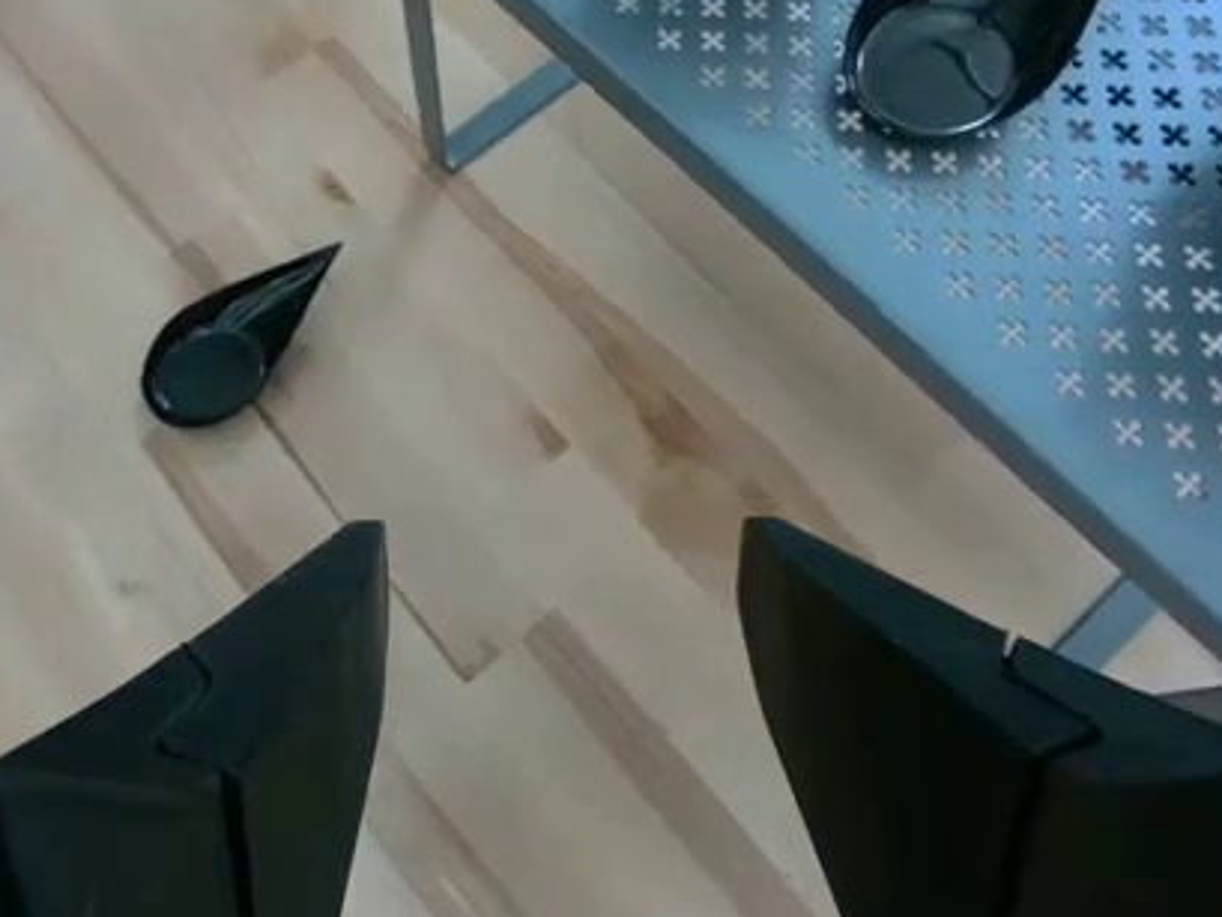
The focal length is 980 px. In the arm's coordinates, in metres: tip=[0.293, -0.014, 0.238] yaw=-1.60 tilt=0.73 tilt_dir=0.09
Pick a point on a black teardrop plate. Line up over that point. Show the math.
Black teardrop plate: at (222, 342)
Going straight down, the gripper lands at: (597, 709)
Error right in the image ≈ -0.142 m
Error up in the image ≈ 0.138 m
Image right, in the arm's axes = (cos(yaw), sin(yaw)) = (cos(-1.60), sin(-1.60)) = (-0.029, -1.000)
Image up, in the arm's axes = (-sin(yaw), cos(yaw)) = (1.000, -0.029)
Move = error right × image right + error up × image up = -0.142 × (-0.029, -1.000) + 0.138 × (1.000, -0.029) = (0.142, 0.138) m
Target = tip + move = (0.293, -0.014) + (0.142, 0.138) = (0.435, 0.124) m
Distance to move = √(0.142² + 0.138²) = 0.198 m
Lined up before moving (within 0.02 m)? 0.198 ≥ 0.02, so no
